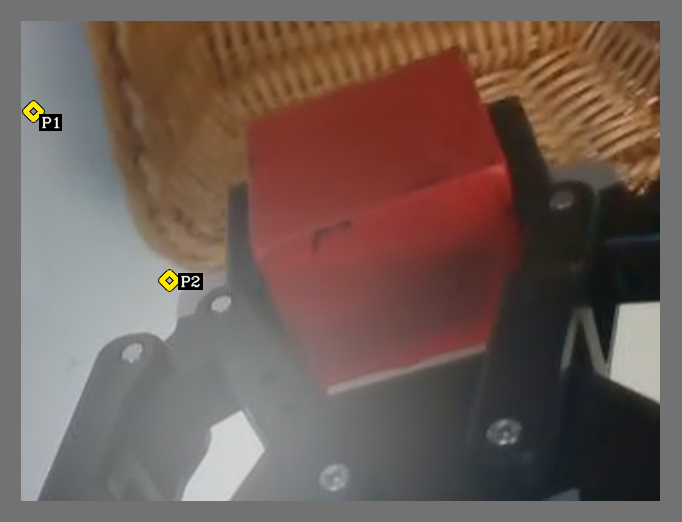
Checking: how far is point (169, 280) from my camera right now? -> 0.460 metres
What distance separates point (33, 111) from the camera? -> 0.412 metres
